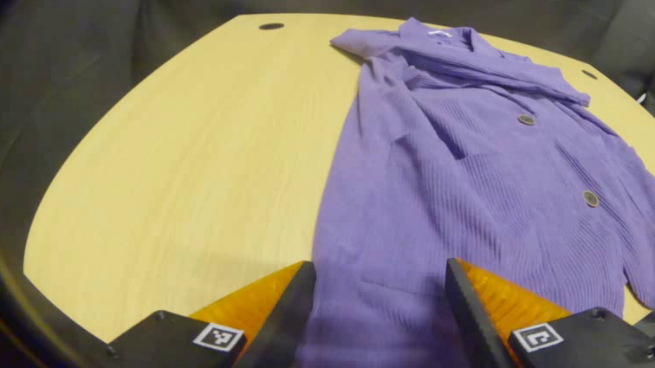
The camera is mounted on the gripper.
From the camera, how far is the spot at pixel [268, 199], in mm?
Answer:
220 mm.
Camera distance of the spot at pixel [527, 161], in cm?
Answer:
22.6 cm.
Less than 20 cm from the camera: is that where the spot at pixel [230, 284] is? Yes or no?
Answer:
Yes.
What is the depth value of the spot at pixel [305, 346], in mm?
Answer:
136 mm.
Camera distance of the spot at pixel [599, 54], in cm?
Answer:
52.2 cm.
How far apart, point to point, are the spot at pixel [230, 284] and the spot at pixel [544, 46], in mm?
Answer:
1047 mm.
